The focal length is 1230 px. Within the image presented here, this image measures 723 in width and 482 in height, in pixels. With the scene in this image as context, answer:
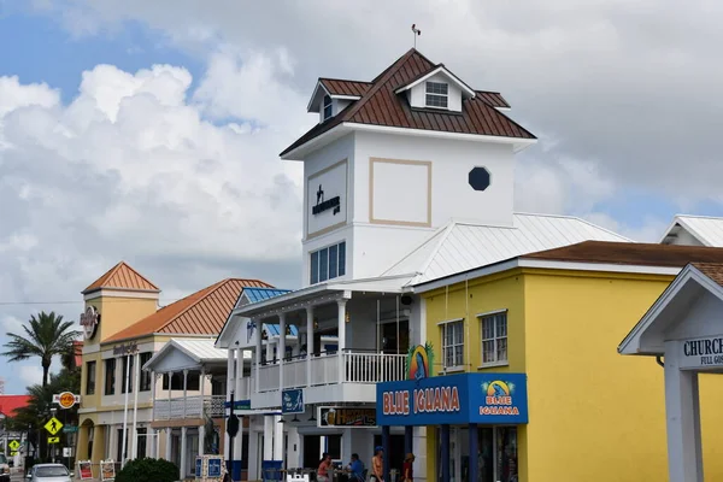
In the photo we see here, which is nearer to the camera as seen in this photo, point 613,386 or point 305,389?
point 613,386

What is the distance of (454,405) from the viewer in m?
28.4

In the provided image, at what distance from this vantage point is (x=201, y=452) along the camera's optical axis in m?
50.6

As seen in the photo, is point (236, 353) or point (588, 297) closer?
point (588, 297)

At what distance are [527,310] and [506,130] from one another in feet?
42.4

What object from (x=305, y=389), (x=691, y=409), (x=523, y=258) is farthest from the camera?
(x=305, y=389)

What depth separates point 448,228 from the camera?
38.4 m

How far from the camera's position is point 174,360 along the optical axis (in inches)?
2152

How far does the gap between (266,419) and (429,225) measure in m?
12.1

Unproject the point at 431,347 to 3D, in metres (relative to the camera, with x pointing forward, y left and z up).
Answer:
(33.06, -1.89, -2.86)

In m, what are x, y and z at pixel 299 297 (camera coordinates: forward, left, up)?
(35.88, 1.81, -1.63)

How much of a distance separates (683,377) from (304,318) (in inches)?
847

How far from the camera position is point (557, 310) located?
1133 inches

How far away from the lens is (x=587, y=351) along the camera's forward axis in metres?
28.8

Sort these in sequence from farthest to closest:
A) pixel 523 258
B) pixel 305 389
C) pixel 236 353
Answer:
pixel 236 353
pixel 305 389
pixel 523 258

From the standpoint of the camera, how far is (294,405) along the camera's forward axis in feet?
119

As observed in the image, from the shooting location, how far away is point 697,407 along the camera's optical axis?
70.3 ft

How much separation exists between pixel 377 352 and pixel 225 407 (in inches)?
538

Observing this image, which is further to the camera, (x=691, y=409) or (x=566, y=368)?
(x=566, y=368)

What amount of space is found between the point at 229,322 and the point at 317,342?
732cm

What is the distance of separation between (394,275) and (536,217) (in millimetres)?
7803

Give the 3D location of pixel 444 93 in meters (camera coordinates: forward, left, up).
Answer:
(40.34, -2.70, 4.84)

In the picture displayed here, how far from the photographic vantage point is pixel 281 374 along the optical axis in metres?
38.0
